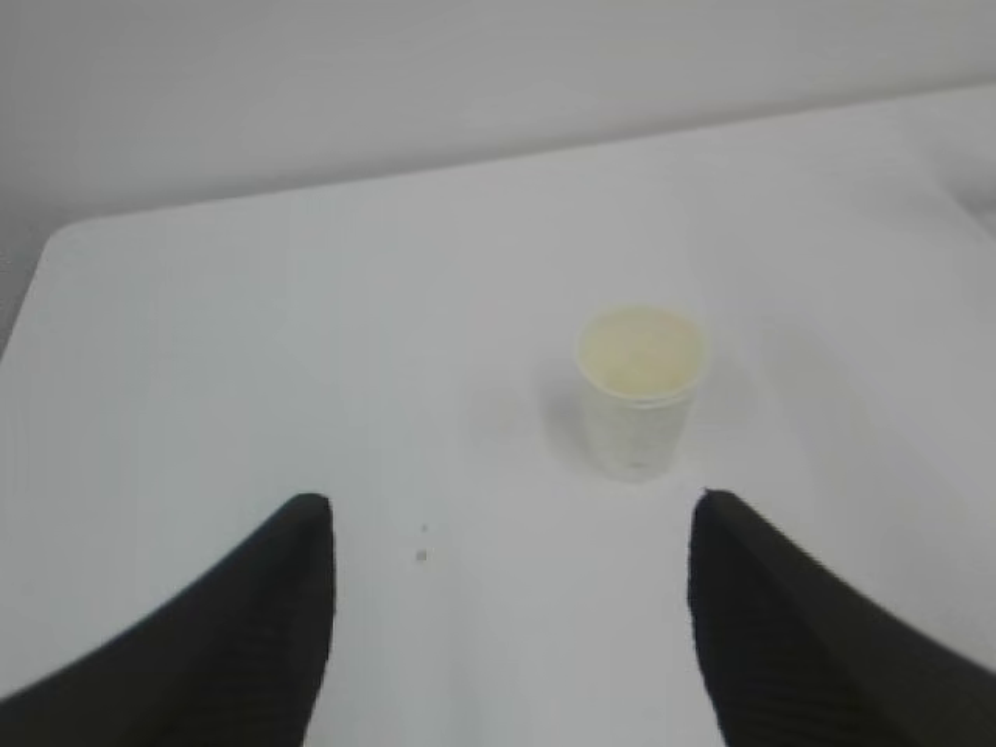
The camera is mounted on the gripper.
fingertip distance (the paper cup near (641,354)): 34.9 centimeters
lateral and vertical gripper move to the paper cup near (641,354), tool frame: right: 8.2 centimeters; down: 9.5 centimeters
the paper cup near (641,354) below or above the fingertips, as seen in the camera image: above
